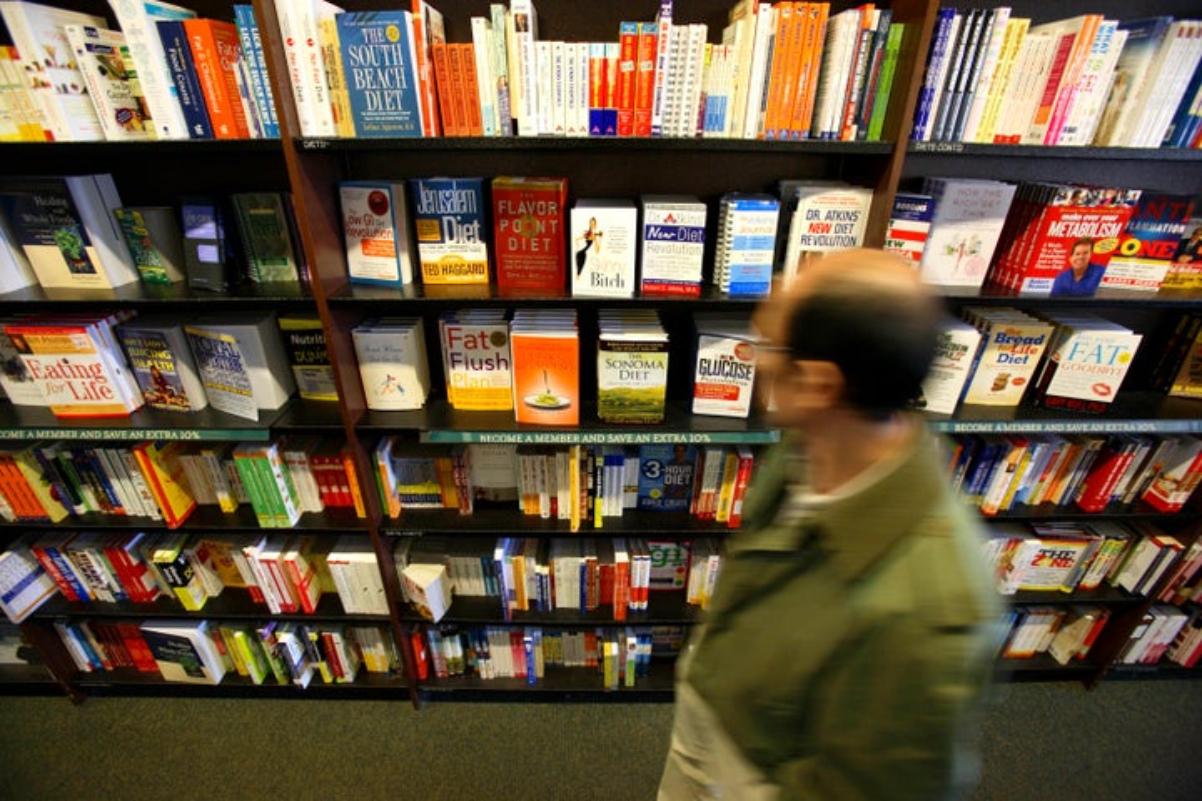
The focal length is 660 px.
The depth at the white book cover at x=964, y=229 is 1.4 metres.
A straight line from the yellow book cover at x=166, y=479 to the orange book cover at x=219, y=74 would be 0.9 metres long.
The direct distance between the white book cover at x=964, y=229 and the shelf at x=606, y=142 works out to 0.8 metres.
The longest side of the yellow book cover at x=166, y=479 is approximately 0.2 metres.
At its longest, the orange book cover at x=219, y=74 measures roughly 0.2 metres.
Between the paperback book at x=530, y=234 and the shelf at x=606, y=142, the bigger item is the shelf.
